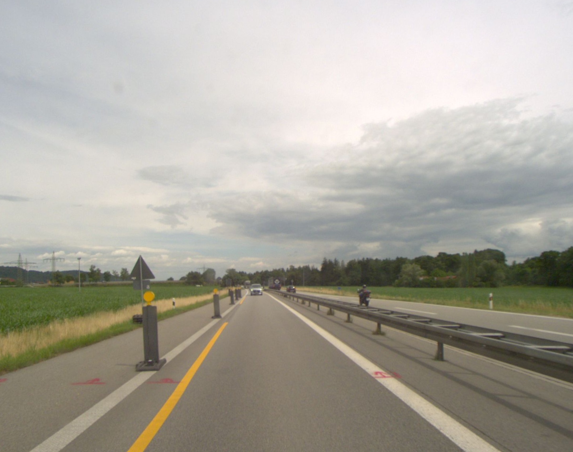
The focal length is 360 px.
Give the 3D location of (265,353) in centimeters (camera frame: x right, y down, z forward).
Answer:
(-53, 308, 834)

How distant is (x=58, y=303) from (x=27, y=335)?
33.2 m

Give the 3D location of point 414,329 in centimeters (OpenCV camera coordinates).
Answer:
(281, 230, 797)

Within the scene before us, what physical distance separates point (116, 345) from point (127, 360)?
9.08 feet

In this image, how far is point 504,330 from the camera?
13651mm

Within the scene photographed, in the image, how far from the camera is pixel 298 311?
21503mm

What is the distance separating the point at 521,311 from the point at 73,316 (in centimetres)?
3571

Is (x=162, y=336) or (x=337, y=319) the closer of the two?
(x=162, y=336)

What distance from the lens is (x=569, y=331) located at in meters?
13.3

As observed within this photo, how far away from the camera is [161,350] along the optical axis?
8944 millimetres

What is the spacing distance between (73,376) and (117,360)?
1.46 meters

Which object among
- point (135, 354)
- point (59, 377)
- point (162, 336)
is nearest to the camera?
point (59, 377)

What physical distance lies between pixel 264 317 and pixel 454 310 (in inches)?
508

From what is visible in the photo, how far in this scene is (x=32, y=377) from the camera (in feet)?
20.4

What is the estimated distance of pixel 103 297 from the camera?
195ft

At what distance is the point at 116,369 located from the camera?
6.80m

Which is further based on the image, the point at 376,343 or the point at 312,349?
the point at 376,343

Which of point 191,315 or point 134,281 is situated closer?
point 134,281

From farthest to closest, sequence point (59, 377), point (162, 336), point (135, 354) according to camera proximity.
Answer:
point (162, 336), point (135, 354), point (59, 377)

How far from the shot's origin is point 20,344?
17.8 metres

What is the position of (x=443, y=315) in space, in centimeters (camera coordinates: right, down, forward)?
(864, 499, 2026)

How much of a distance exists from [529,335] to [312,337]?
745 cm

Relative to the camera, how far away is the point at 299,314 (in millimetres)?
19468
